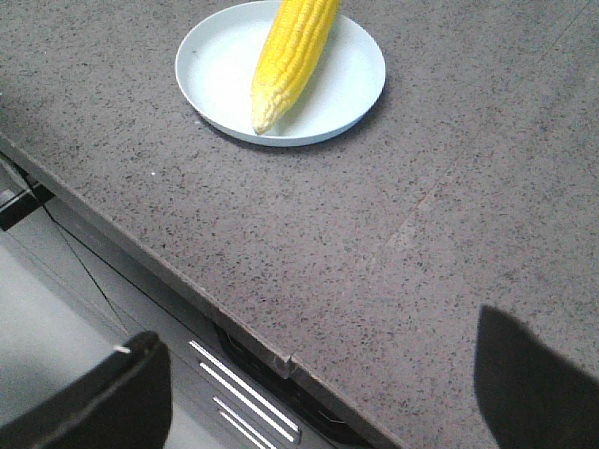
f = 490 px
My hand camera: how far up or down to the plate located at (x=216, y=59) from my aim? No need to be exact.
Up by 6 centimetres
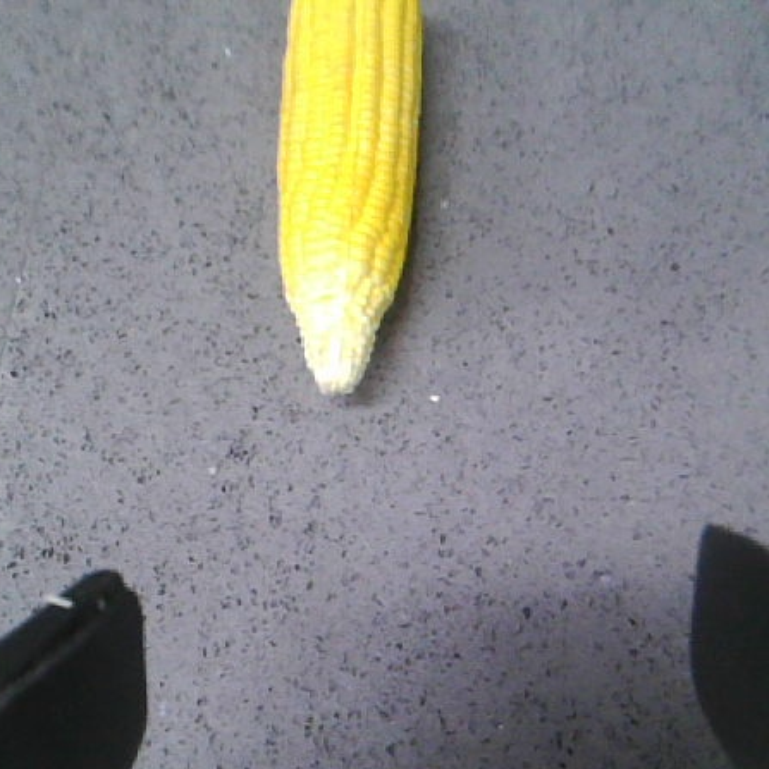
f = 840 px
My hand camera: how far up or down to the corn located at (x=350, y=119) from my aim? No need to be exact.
Up by 6 centimetres
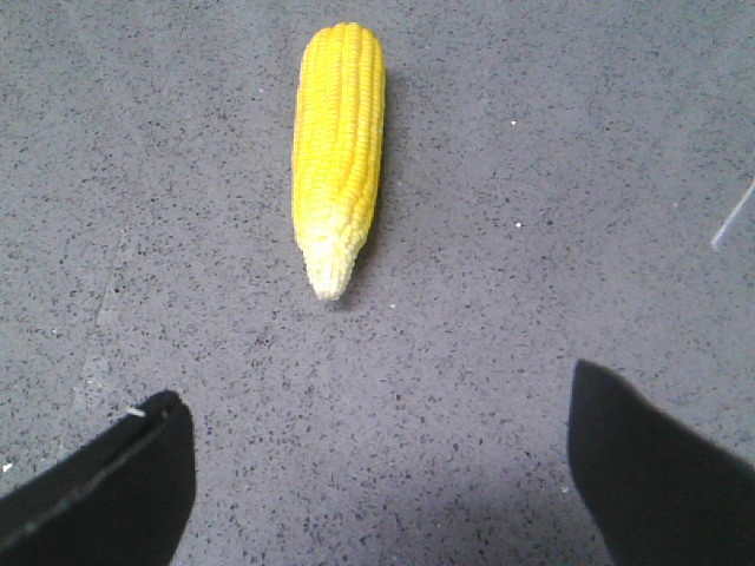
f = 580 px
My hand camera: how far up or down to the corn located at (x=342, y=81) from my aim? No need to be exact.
Up by 5 centimetres
